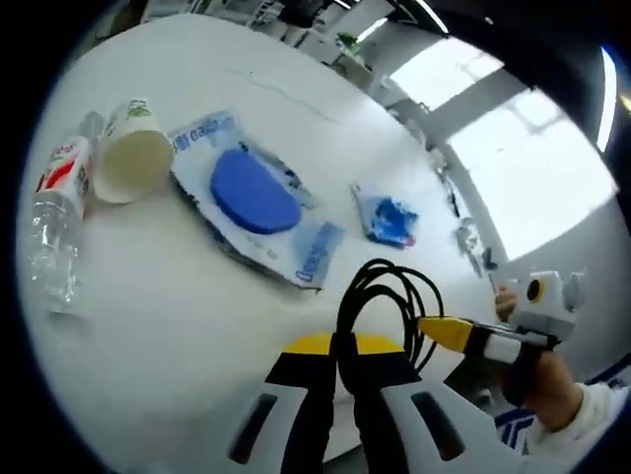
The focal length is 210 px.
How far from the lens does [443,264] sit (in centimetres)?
50.3

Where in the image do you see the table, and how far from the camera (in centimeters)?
(197, 336), 11.7 centimeters

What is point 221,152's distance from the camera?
182mm

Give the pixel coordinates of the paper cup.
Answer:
(133, 153)

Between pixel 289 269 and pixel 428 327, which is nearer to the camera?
pixel 428 327

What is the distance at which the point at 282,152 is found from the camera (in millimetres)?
263

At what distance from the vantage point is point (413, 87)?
2687mm

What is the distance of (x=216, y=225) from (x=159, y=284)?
0.222 ft

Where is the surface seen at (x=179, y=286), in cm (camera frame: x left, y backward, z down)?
(11.7, -12.3, 3.2)

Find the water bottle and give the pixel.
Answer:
(54, 217)

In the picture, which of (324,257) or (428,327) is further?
(324,257)

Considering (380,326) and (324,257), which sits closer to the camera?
(324,257)

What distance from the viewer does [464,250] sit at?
77.0 cm

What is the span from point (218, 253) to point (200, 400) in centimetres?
12.1

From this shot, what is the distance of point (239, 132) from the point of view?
205 millimetres

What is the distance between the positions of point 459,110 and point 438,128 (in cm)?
46.4

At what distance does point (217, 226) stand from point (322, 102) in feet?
1.510

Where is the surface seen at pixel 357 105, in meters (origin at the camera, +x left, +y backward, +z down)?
(-0.078, -0.641, -0.505)

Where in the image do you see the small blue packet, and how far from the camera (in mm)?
(387, 219), 351 mm

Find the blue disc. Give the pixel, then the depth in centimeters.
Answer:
(251, 193), 19.0 centimeters

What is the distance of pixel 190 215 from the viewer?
0.149 meters

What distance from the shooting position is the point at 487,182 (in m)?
1.865
